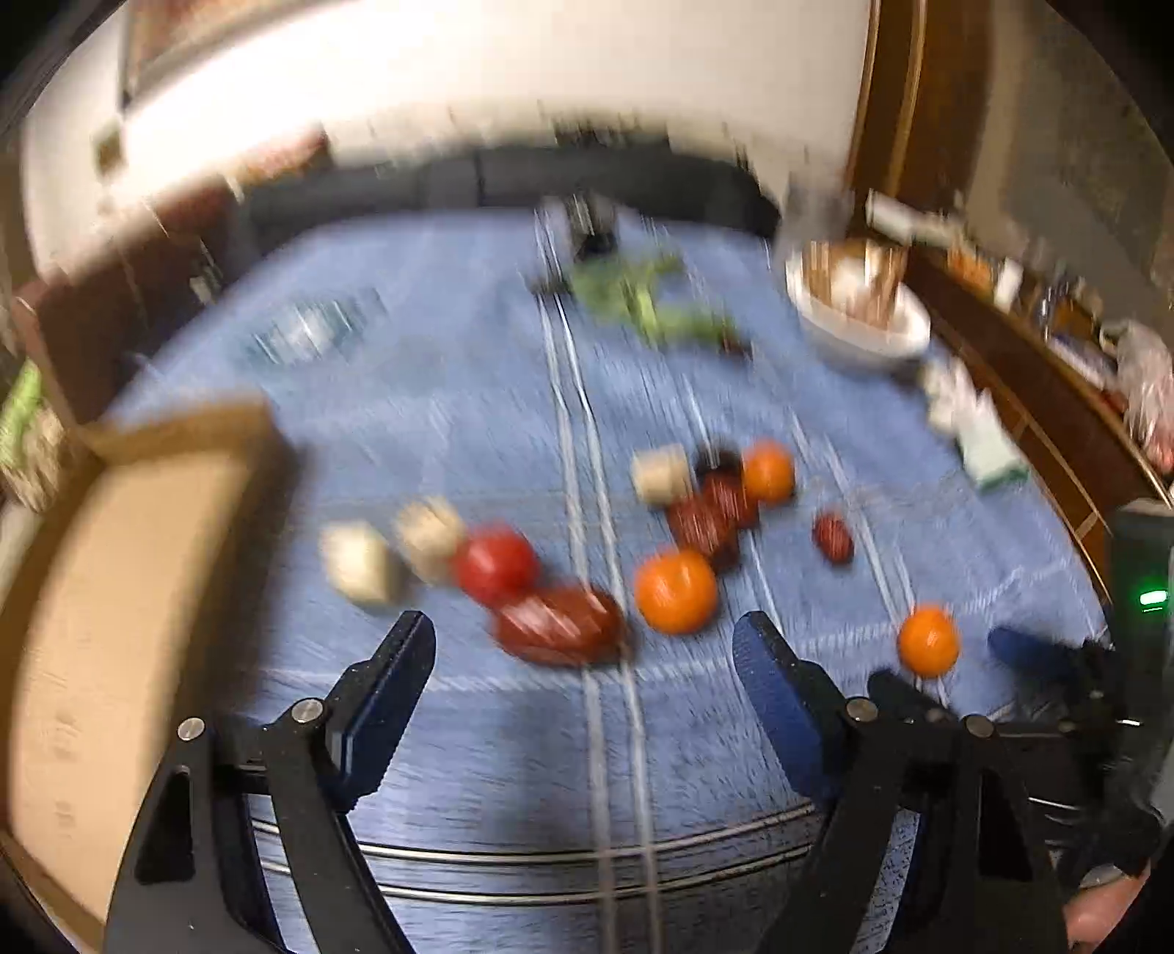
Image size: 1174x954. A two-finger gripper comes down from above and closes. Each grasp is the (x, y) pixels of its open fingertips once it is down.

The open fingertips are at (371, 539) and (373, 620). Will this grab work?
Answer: Yes

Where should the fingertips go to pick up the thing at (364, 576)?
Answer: [[345, 641], [362, 525]]

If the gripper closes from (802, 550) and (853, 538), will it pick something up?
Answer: Yes

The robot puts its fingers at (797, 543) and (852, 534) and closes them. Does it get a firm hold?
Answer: Yes

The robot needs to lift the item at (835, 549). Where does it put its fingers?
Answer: [[803, 517], [851, 575]]

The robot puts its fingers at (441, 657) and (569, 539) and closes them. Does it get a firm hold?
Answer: Yes

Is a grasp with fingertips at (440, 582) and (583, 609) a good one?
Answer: No

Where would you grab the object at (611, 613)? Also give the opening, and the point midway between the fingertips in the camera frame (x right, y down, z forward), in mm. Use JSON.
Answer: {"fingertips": [[456, 646], [557, 550]], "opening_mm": 60, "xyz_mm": [-30, 41, 177]}

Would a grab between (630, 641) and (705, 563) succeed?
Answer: No

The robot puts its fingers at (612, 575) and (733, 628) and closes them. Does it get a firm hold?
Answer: Yes

